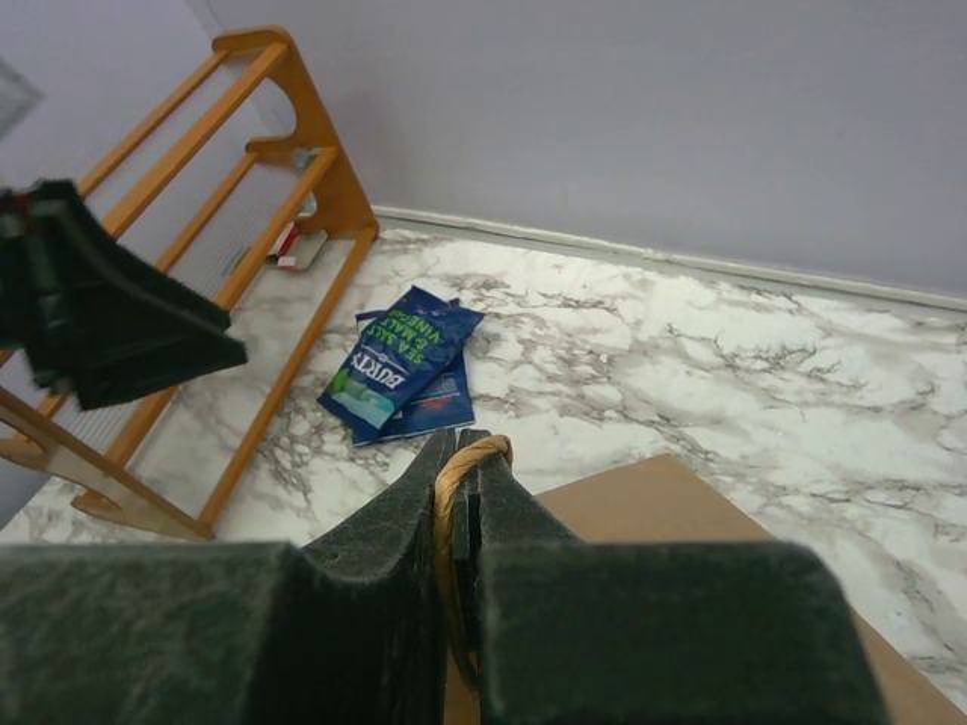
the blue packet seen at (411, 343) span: 18.2 cm
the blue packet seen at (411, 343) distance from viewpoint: 67.4 cm
